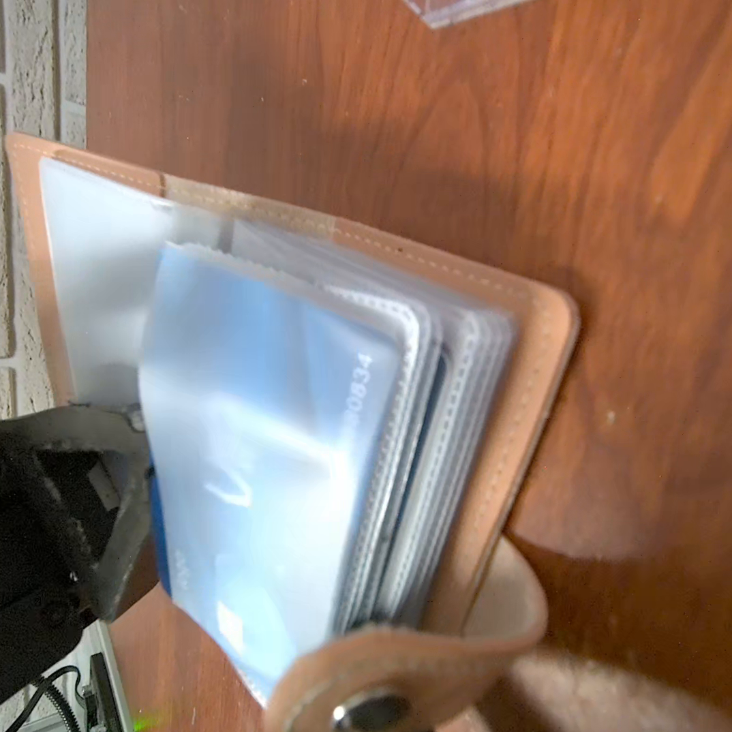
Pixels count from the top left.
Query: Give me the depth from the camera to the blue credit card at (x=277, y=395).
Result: 8.1cm
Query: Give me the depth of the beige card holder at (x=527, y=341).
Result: 7.4cm
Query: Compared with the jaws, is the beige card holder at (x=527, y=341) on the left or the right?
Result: Right
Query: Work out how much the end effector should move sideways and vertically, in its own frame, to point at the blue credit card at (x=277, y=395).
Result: Left by 1.7cm; up by 5.2cm
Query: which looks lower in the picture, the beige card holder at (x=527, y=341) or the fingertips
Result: The fingertips
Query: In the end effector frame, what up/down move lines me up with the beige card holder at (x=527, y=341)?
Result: Up by 6.3cm
